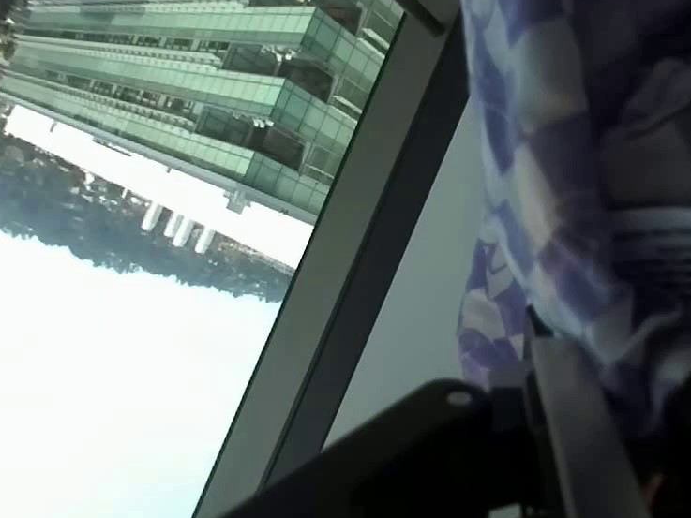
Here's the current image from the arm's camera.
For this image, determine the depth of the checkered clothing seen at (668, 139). 4.6 inches.
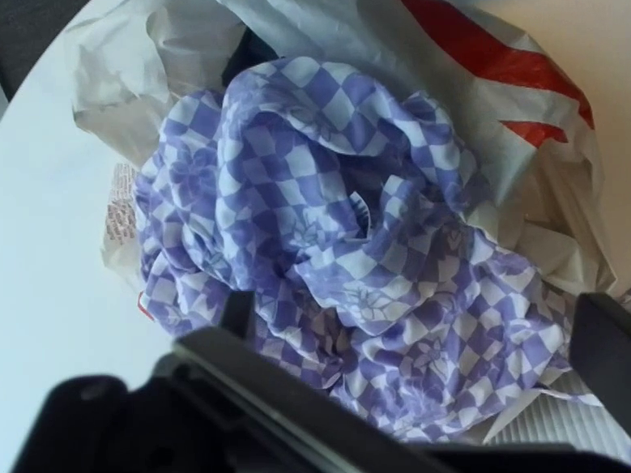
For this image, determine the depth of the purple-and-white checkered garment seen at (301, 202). 11.3 inches.
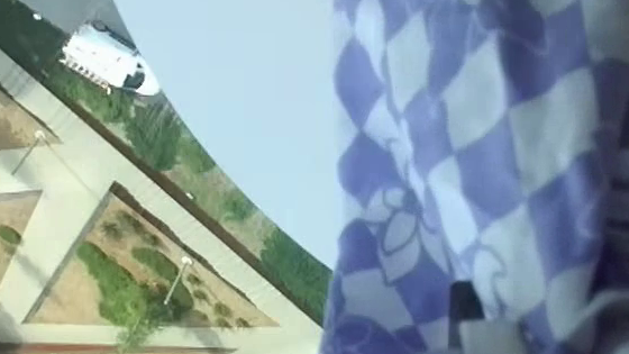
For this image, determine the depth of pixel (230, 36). 24.9 inches.
